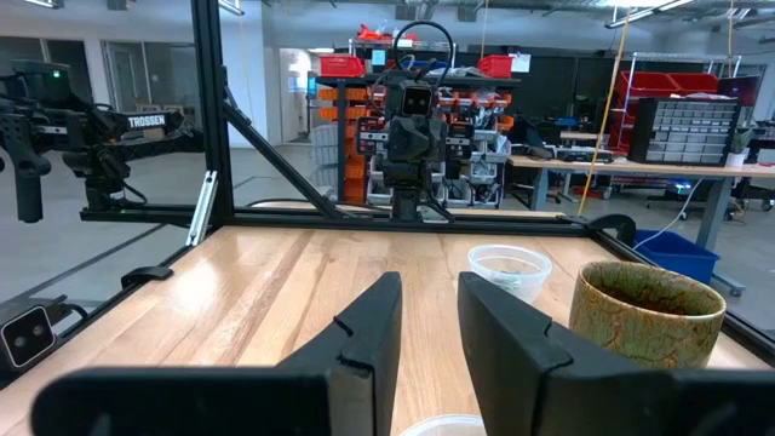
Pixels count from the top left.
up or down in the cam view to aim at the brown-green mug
Down
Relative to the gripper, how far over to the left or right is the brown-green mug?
16.8 cm right
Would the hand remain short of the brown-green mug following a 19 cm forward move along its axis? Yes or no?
No
